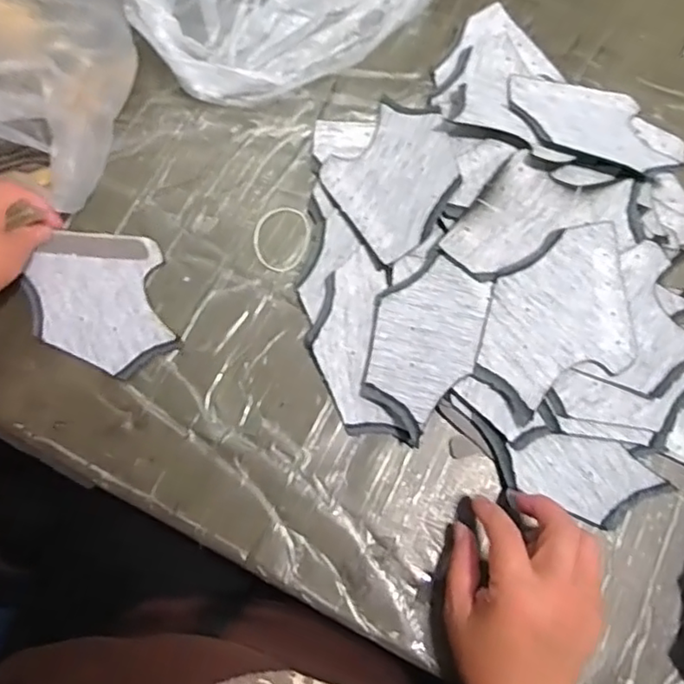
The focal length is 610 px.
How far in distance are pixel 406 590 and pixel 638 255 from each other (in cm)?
28.8

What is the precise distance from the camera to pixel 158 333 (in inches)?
18.18

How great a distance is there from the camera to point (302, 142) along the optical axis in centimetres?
50.6

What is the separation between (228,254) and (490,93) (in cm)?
24.6

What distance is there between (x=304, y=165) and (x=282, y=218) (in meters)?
0.050

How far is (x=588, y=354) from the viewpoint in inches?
17.14

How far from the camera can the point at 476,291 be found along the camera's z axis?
45.1 cm

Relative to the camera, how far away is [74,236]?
0.476 meters

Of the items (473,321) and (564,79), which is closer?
(473,321)

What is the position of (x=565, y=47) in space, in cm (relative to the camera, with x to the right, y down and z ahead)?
(19.1, -25.2, 52.5)

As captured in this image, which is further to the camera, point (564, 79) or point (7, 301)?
point (564, 79)

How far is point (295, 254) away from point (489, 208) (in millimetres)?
152

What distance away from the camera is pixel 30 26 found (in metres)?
0.476

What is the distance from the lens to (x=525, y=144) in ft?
1.529

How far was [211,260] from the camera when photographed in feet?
1.585

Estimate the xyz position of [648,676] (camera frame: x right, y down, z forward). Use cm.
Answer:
(20.3, 22.1, 40.7)

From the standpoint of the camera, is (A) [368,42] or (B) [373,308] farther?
(A) [368,42]

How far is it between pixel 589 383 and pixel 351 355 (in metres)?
0.172

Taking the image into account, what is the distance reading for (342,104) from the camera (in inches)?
20.25

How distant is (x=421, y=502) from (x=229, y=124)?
1.111ft

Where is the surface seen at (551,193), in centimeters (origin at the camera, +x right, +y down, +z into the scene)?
(15.5, -11.0, 45.7)
